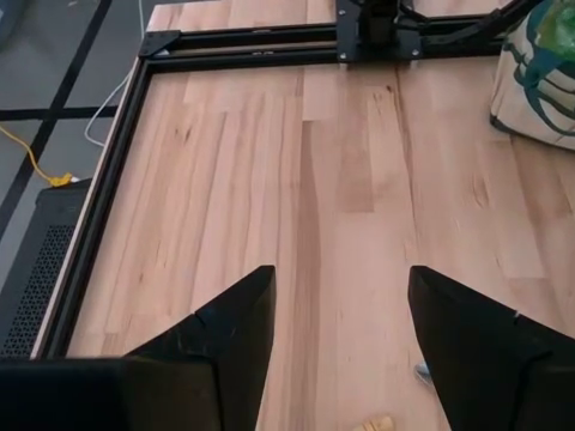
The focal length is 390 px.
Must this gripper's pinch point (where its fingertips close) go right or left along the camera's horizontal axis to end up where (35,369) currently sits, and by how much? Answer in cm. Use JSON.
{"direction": "left", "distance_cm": 4.0}

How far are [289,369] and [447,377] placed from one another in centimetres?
33.5

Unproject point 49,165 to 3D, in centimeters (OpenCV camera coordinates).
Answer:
(-103.1, -21.6, 173.8)

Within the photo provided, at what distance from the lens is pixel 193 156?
54.8cm

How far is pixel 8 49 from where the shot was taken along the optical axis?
7.255ft

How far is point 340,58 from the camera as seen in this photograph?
577 mm

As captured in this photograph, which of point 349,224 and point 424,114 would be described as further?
point 424,114

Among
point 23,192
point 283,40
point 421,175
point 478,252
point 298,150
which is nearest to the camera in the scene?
point 478,252

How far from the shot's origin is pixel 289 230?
1.544 feet

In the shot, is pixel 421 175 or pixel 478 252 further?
pixel 421 175

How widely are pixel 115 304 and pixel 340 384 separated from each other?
0.269 metres

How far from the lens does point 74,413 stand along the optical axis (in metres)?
0.037

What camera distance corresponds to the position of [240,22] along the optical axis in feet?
2.210

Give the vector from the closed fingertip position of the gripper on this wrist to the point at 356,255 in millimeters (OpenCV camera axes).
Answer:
(63, 26, 335)

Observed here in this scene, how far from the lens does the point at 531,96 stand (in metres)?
0.372

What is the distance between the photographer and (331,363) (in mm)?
390

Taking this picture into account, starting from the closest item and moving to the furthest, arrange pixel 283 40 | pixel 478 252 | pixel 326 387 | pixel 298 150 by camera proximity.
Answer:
pixel 326 387 → pixel 478 252 → pixel 298 150 → pixel 283 40

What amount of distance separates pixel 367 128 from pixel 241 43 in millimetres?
269

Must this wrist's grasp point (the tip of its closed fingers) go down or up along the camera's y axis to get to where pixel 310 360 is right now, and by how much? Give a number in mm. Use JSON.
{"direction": "down", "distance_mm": 129}

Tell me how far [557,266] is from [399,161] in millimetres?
218

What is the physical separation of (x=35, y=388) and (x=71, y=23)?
276.7 centimetres

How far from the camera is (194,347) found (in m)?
0.064

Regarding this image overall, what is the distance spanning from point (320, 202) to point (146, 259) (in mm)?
222

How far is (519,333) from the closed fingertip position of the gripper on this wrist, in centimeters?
5.1

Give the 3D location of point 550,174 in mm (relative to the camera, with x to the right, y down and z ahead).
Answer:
(328, -52, 462)

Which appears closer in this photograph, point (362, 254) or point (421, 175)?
point (362, 254)

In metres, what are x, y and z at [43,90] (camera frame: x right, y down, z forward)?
(-1.217, -0.626, 2.003)
